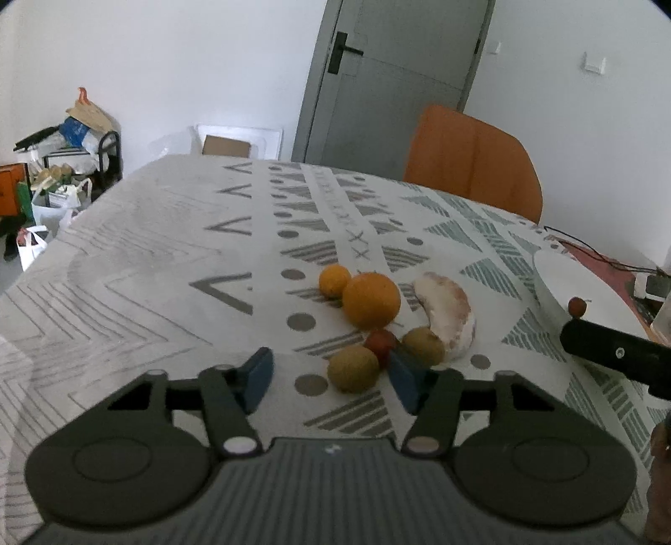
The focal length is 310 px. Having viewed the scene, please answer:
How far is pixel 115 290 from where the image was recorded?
0.570 feet

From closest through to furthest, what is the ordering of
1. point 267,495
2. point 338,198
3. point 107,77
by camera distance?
1. point 267,495
2. point 338,198
3. point 107,77

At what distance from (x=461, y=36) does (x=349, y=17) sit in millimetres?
637

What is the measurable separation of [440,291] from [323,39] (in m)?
1.522

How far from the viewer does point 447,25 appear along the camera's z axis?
1166 millimetres

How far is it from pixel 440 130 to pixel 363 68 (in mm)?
954

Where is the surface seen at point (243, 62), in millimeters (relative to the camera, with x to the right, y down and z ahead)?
(-440, -1072, 1213)

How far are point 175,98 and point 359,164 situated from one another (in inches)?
42.16

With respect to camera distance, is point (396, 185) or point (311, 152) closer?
point (396, 185)

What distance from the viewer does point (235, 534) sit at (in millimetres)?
35

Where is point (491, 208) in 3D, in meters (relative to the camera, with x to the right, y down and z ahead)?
(0.298, -0.135, 0.521)

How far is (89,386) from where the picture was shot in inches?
4.70

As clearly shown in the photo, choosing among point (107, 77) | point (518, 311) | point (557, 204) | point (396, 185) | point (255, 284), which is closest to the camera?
point (255, 284)

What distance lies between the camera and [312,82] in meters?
1.327

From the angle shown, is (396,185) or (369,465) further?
(396,185)

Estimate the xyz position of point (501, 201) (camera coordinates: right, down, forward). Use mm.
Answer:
(483, -225, 779)

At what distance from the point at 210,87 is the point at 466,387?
167.4 centimetres

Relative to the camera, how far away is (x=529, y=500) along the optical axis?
0.037 metres

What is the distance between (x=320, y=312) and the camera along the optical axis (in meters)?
0.209

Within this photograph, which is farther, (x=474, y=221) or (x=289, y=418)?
(x=474, y=221)

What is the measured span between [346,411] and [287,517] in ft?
0.395

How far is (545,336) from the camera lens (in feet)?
0.799

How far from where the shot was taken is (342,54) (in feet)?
4.097
